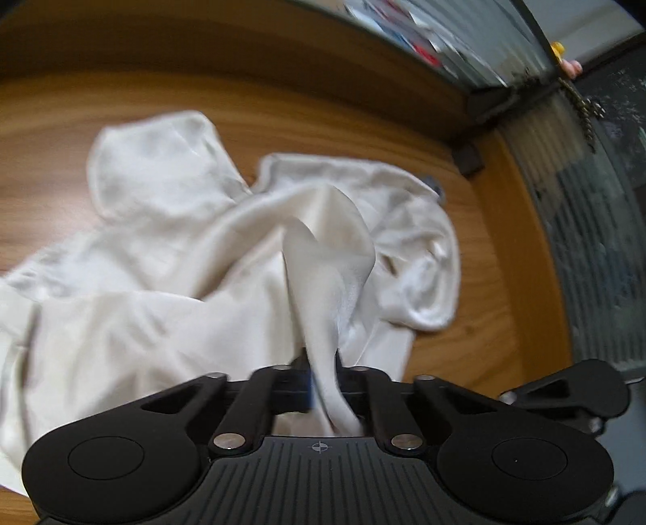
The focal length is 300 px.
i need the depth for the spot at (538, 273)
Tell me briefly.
Around 0.471m.
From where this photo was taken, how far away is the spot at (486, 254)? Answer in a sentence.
That's 0.520m.
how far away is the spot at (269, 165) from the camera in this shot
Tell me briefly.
Approximately 0.302m.
